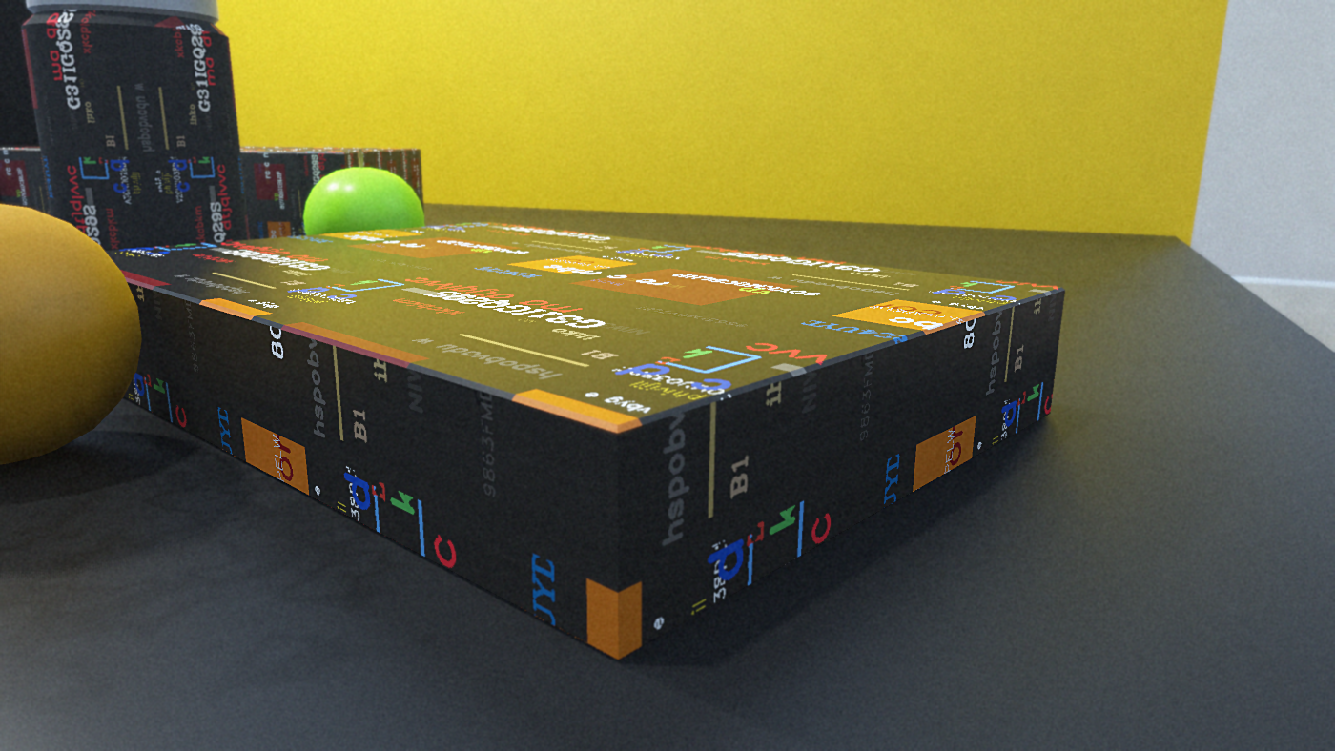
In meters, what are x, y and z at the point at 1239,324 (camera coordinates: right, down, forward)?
(0.242, -0.022, 0.390)

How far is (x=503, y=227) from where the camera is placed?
15.29 inches

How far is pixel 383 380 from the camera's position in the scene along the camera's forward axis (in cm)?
16.5

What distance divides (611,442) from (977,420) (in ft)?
0.41

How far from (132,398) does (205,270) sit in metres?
0.04

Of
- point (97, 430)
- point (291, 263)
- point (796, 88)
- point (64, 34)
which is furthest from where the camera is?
point (796, 88)

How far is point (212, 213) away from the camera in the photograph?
38.6cm

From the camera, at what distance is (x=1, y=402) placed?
0.19 meters

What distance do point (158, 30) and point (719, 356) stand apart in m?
0.31

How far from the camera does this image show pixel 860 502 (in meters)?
0.18

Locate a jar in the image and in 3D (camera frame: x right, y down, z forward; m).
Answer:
[137, 120], at (-0.207, -0.100, 0.360)

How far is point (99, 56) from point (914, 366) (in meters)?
0.33

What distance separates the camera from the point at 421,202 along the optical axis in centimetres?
68.2

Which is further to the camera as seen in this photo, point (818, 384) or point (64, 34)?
point (64, 34)

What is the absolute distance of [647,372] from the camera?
15.5 cm

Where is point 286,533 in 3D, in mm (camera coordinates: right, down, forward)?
(-73, 30, 178)

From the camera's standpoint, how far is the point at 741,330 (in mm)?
189

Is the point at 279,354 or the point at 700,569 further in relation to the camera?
the point at 279,354
